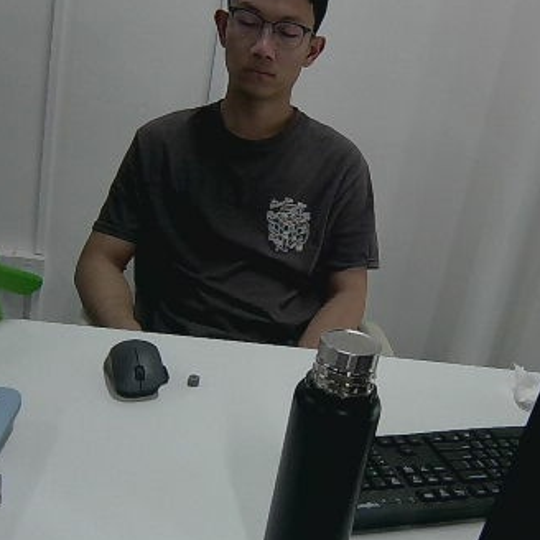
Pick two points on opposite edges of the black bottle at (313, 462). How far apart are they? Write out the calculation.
Physical size: about 6.4 cm
Endpoints: (282, 455), (360, 474)
Size in the image = sqrt((360 - 282)^2 + (474 - 455)^2) = 80 px
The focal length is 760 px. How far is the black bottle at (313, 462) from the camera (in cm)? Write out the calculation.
Distance = focal length * physical size / size in the image = 760 * 6.4 / 80 = 60.8 cm
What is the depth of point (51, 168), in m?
2.105
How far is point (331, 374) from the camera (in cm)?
58.0
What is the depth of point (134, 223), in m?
1.406
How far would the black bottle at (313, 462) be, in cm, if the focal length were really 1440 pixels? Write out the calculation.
Distance = focal length * physical size / size in the image = 1440 * 6.4 / 80 = 115.2 cm
